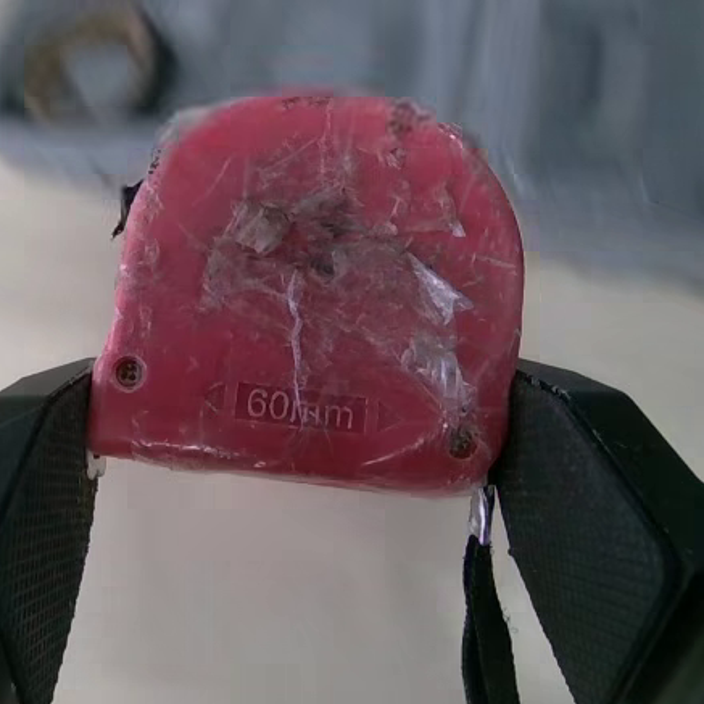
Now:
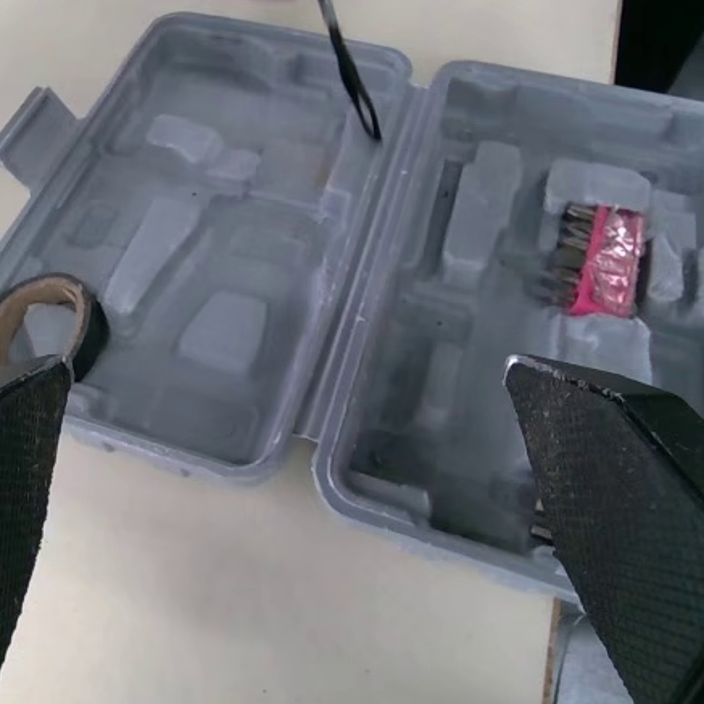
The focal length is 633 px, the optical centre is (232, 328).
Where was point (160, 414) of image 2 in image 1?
hidden
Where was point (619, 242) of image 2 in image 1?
out of view
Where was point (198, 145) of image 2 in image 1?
out of view
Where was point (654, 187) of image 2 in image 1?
out of view
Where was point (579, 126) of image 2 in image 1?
out of view
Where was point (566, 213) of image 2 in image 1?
out of view
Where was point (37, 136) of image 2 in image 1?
out of view
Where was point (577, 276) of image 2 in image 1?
out of view
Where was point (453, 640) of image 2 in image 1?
out of view
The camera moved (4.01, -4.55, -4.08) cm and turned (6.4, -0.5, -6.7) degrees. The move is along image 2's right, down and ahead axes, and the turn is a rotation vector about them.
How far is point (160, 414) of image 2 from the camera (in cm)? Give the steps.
Same point in image 1: hidden, so can't triangulate
Depth by eye ~ 20.2 cm
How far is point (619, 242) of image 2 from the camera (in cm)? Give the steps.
Same point in image 1: out of view, so can't triangulate
Depth by eye ~ 21.6 cm
